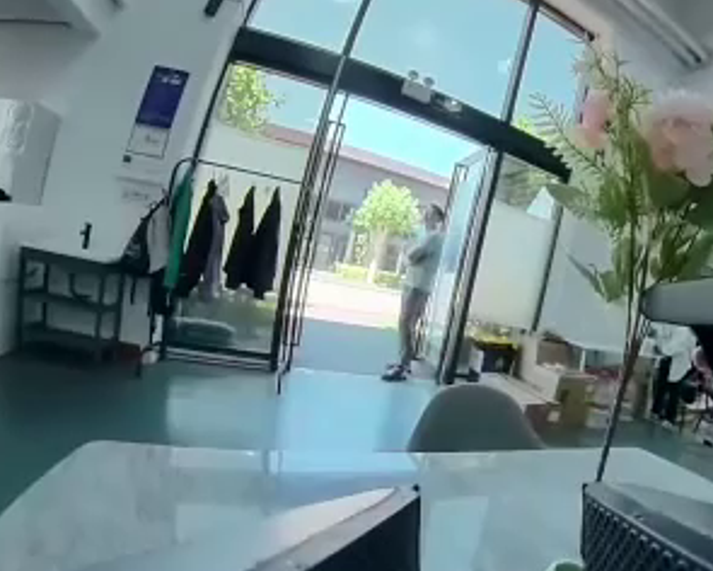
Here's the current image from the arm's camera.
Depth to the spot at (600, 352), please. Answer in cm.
approximately 313.5 centimetres
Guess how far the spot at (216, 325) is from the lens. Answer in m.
approximately 3.375 metres
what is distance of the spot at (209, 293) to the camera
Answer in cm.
approximately 277.7 centimetres
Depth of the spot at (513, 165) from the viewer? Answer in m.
approximately 3.530 metres
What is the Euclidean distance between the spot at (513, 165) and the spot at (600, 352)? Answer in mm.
approximately 2228 millimetres
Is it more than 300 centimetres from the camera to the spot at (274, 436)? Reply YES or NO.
NO
